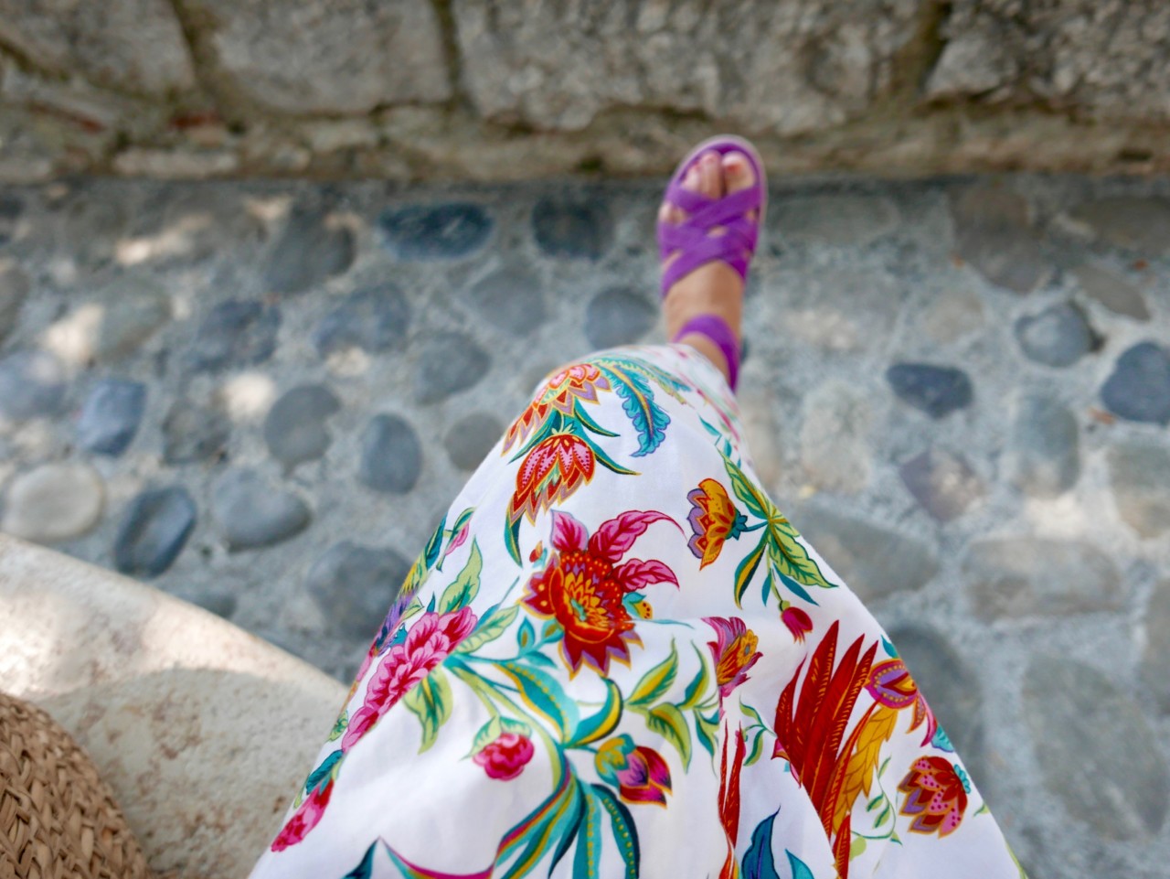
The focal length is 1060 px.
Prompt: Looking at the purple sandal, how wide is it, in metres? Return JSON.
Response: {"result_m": 0.092}

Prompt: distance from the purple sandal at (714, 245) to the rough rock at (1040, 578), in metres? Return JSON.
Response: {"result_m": 0.390}

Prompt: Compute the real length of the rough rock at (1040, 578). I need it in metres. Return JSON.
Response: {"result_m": 0.125}

